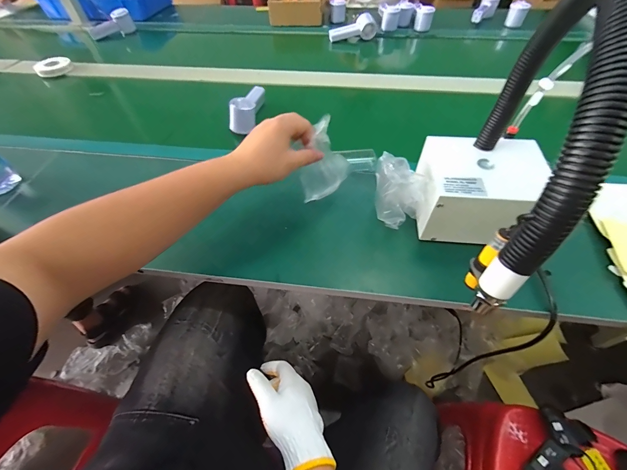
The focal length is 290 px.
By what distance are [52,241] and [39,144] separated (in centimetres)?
50.2

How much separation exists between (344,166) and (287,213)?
5.03 inches

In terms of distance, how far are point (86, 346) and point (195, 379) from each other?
912mm

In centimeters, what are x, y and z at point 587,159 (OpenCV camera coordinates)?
(17.2, -4.7, 18.2)

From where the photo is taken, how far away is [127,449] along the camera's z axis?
15.11 inches

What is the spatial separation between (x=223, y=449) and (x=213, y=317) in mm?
192

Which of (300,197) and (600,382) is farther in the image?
(600,382)

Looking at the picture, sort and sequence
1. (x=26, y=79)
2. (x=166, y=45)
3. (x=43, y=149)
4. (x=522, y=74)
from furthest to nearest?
(x=166, y=45), (x=26, y=79), (x=43, y=149), (x=522, y=74)

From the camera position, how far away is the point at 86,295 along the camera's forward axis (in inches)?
13.13

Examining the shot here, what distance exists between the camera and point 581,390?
37.56 inches

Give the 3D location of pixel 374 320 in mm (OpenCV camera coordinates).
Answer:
(226, 315, 1070)

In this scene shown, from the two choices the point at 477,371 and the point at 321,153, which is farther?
the point at 477,371

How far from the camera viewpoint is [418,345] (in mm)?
1007

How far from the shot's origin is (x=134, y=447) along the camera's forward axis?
38.4 centimetres

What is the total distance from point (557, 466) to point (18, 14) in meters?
2.213

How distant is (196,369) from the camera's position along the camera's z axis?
451 millimetres

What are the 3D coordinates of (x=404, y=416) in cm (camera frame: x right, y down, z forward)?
(15.0, 29.9, 47.7)

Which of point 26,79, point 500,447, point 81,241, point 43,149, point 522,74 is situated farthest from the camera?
point 26,79

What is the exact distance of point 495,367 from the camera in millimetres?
994

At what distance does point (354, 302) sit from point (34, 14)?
5.817 ft

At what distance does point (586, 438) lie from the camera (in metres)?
0.501

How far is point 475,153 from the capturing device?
0.422 metres
